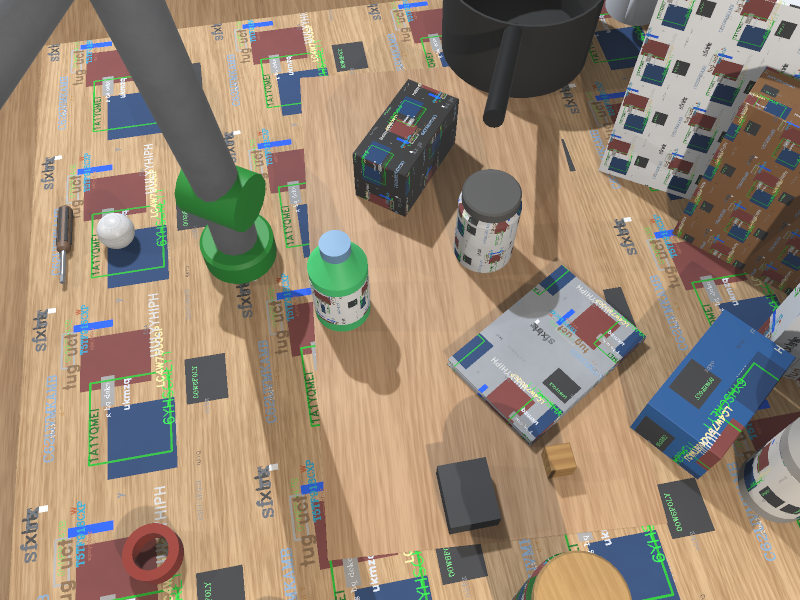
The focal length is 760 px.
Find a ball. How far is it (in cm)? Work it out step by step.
Location: (115, 230)
Endpoints: (97, 231), (134, 231)
Size in the image = 134 - 97 = 37 px
Physical size ~ 3.8 cm
Distance = focal length * physical size / size in the image = 760 * 3.8 / 37 = 78.1 cm
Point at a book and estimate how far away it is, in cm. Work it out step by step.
Location: (545, 353)
Endpoints: (508, 309), (586, 393)
Size in the image = sqrt((586 - 508)**2 + (393 - 309)**2) = 115 px
Physical size ~ 11.8 cm
Distance = focal length * physical size / size in the image = 760 * 11.8 / 115 = 78.0 cm
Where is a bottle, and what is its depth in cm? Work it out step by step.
Location: (339, 282)
Endpoints: (310, 283), (368, 278)
Size in the image = sqrt((368 - 310)**2 + (283 - 278)**2) = 58 px
Physical size ~ 5.6 cm
Distance = focal length * physical size / size in the image = 760 * 5.6 / 58 = 73.4 cm
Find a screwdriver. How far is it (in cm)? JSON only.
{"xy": [64, 236], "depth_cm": 84.9}
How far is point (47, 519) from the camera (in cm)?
70.9
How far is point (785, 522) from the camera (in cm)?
70.7
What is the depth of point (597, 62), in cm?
100.5
